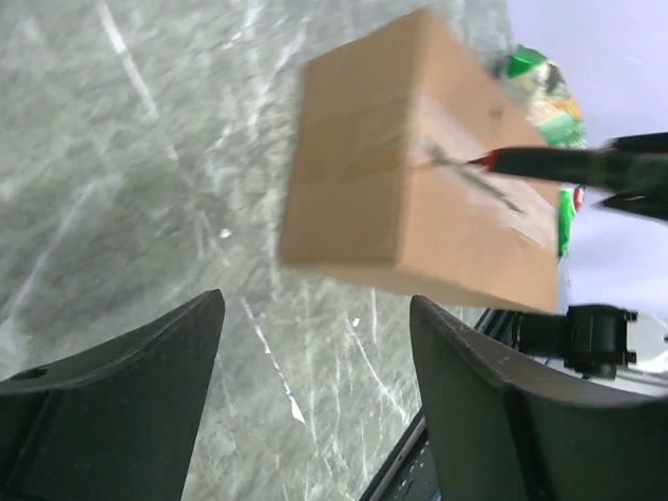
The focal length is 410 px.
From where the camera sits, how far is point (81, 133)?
20.3 cm

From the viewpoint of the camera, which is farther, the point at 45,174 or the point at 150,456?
the point at 45,174

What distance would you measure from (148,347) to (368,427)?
12.08 inches

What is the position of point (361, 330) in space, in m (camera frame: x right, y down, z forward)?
(0.023, 0.068, 0.353)

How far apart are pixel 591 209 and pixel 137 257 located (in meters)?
0.76

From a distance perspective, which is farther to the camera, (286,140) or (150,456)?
(286,140)

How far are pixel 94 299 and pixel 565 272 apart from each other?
0.81 m

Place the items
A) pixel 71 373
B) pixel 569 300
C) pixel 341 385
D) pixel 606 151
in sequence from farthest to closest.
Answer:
1. pixel 569 300
2. pixel 341 385
3. pixel 606 151
4. pixel 71 373

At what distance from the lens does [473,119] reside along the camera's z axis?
0.27 m

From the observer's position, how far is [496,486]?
0.07 meters

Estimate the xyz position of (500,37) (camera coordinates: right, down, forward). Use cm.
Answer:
(24.1, -30.8, 59.6)

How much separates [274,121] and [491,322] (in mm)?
395

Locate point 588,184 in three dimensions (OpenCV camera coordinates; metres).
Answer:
(0.105, -0.027, 0.170)

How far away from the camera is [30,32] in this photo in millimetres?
188

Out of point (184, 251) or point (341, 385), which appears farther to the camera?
point (341, 385)

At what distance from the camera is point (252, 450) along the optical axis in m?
0.27

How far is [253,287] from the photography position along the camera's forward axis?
0.902 feet

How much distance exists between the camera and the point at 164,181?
9.15 inches

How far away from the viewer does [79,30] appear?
203mm

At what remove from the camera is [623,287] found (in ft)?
2.50

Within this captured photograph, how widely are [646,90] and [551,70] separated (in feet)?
0.73

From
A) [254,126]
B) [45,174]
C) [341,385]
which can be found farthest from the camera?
[341,385]

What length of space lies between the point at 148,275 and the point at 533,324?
1.668 feet
